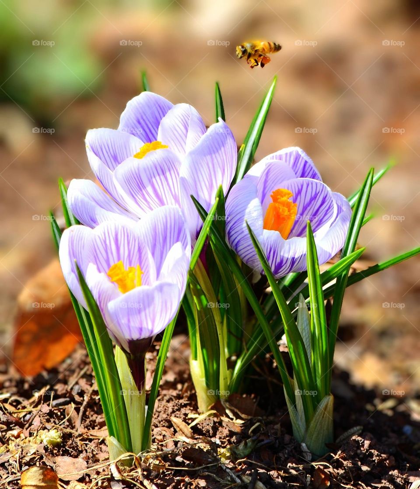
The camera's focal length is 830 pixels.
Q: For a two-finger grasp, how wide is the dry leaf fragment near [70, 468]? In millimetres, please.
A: 8mm
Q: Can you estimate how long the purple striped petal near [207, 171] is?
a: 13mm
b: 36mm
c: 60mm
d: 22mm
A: b
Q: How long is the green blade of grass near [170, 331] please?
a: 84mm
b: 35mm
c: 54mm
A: a
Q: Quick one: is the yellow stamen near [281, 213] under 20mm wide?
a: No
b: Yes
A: b
